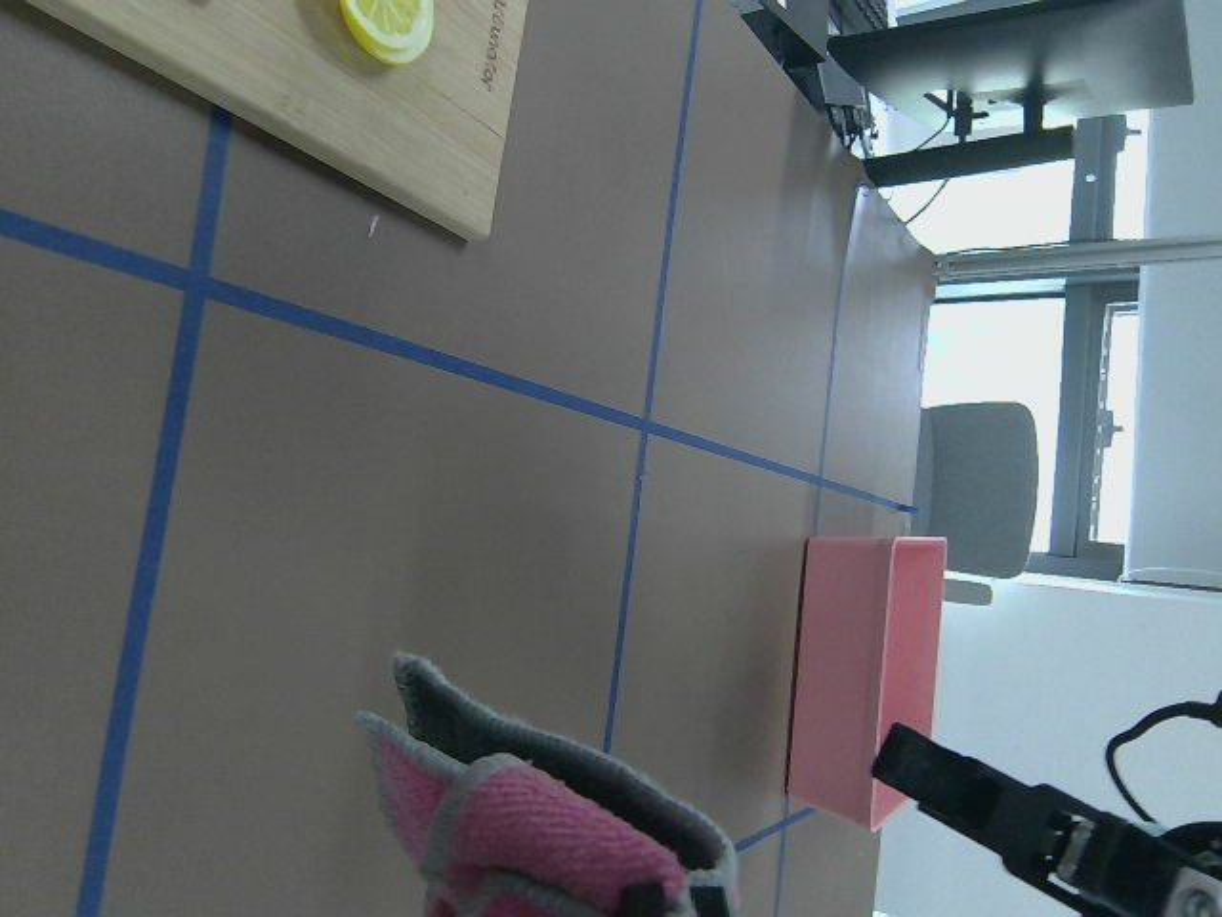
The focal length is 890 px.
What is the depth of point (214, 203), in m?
0.41
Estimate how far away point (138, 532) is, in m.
0.39
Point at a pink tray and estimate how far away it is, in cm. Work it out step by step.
Location: (871, 591)
Opposite edges: (852, 820), (877, 538)
Span in the image = √((877 − 852)² + (820 − 538)²) = 283 px
True span ≈ 30.6 cm
Distance from the camera = focal length × true span ÷ span in the image = 890 × 30.6 ÷ 283 = 96.2 cm
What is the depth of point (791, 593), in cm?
99.6
